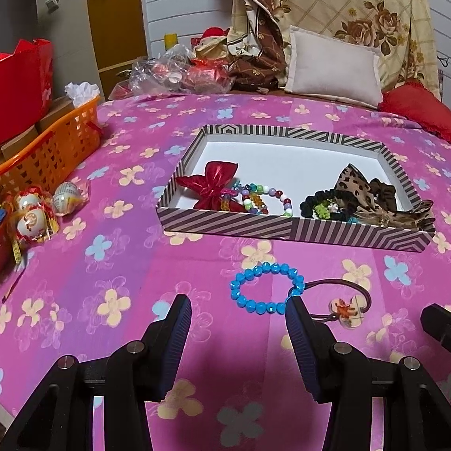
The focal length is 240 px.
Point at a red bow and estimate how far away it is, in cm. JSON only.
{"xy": [210, 183], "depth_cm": 30.0}
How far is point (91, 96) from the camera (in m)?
0.374
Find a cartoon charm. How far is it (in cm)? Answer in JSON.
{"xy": [348, 309], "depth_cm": 20.0}
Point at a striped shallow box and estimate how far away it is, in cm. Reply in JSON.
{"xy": [224, 224], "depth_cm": 25.4}
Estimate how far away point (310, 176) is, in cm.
33.8
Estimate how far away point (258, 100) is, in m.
0.608
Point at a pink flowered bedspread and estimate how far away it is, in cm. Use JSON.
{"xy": [82, 277], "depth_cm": 23.8}
